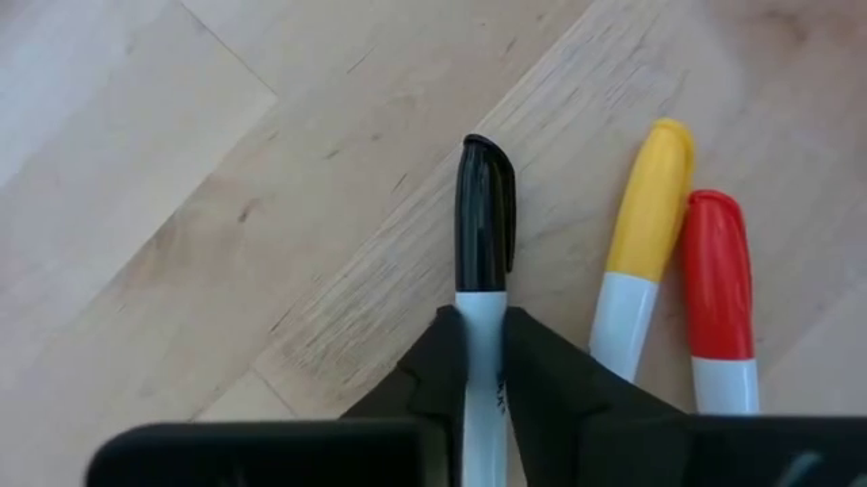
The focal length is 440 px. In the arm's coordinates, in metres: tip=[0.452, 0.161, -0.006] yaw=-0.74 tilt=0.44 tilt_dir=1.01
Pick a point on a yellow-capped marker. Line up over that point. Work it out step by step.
Yellow-capped marker: at (660, 180)
Spot straight below the gripper: (477, 324)
Gap right in the image ≈ 0.040 m
Gap up in the image ≈ 0.032 m
Image right, in the arm's axes = (cos(yaw), sin(yaw)) = (cos(-0.74), sin(-0.74)) = (0.738, -0.674)
Image up, in the arm's axes = (-sin(yaw), cos(yaw)) = (0.674, 0.738)
Move = gap right · image right + gap up · image up = 0.040 · (0.738, -0.674) + 0.032 · (0.674, 0.738) = (0.051, -0.003) m
Goal = tip + move = (0.452, 0.161) + (0.051, -0.003) = (0.503, 0.158) m
Distance to move = √(0.051² + (-0.003)²) = 0.051 m
Lined up before moving (within 0.02 m)? 0.051 ≥ 0.02, so no
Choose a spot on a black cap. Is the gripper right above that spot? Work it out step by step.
Black cap: at (485, 173)
Spot straight below the gripper: (477, 324)
Gap right in the image ≈ 0.002 m
Gap up in the image ≈ 0.035 m
Image right, in the arm's axes = (cos(yaw), sin(yaw)) = (cos(-0.74), sin(-0.74)) = (0.738, -0.674)
Image up, in the arm's axes = (-sin(yaw), cos(yaw)) = (0.674, 0.738)
Move = gap right · image right + gap up · image up = 0.002 · (0.738, -0.674) + 0.035 · (0.674, 0.738) = (0.025, 0.024) m
Goal = tip + move = (0.452, 0.161) + (0.025, 0.024) = (0.477, 0.185) m
Distance to move = √(0.025² + 0.024²) = 0.035 m
Lined up (within 0.02 m)? 0.035 ≥ 0.02, so no
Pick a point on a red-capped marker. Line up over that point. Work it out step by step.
Red-capped marker: at (714, 230)
Spot straight below the gripper: (477, 324)
Gap right in the image ≈ 0.051 m
Gap up in the image ≈ 0.021 m
Image right, in the arm's axes = (cos(yaw), sin(yaw)) = (cos(-0.74), sin(-0.74)) = (0.738, -0.674)
Image up, in the arm's axes = (-sin(yaw), cos(yaw)) = (0.674, 0.738)
Move = gap right · image right + gap up · image up = 0.051 · (0.738, -0.674) + 0.021 · (0.674, 0.738) = (0.052, -0.019) m
Goal = tip + move = (0.452, 0.161) + (0.052, -0.019) = (0.504, 0.142) m
Distance to move = √(0.052² + (-0.019)²) = 0.055 m
Lined up before moving (within 0.02 m)? 0.055 ≥ 0.02, so no
